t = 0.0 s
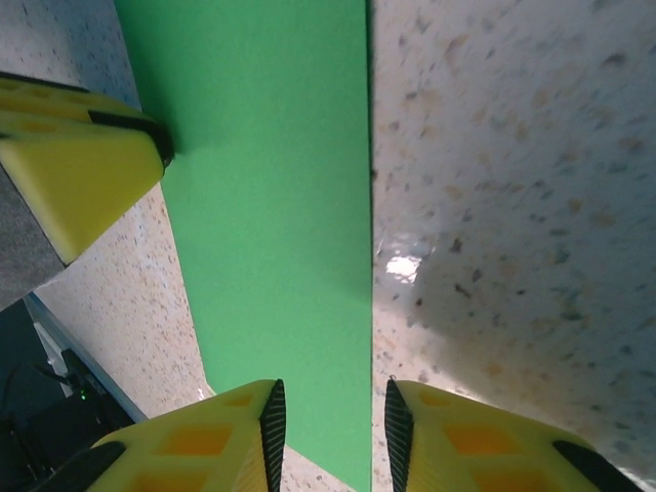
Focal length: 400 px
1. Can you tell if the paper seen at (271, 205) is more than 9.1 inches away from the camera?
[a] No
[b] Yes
a
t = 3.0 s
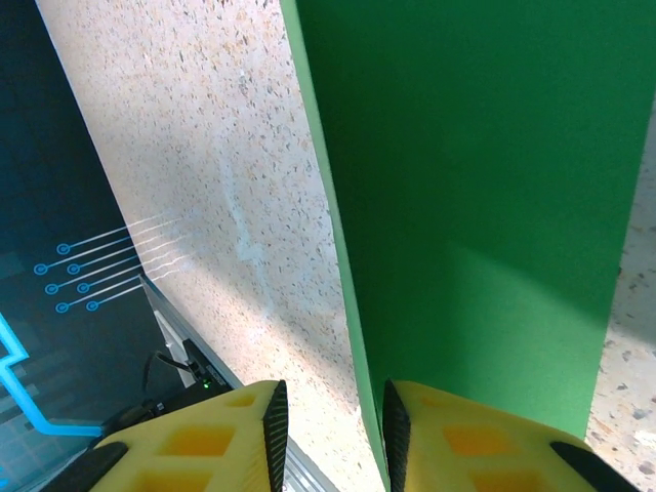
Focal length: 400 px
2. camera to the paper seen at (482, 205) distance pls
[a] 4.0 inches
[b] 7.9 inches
a
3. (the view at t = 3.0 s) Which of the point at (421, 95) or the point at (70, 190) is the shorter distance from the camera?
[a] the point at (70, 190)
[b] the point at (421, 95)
b
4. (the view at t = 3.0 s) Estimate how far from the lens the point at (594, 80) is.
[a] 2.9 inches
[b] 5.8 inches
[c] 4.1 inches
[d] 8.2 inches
a
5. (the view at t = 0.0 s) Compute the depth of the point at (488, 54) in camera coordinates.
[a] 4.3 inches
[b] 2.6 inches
b
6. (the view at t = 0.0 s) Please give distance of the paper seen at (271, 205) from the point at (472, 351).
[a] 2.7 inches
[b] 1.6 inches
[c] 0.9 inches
a
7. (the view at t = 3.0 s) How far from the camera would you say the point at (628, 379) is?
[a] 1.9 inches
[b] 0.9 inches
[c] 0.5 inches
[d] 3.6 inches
d
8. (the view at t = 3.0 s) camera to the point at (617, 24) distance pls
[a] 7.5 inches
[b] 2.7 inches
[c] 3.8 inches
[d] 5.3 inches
b
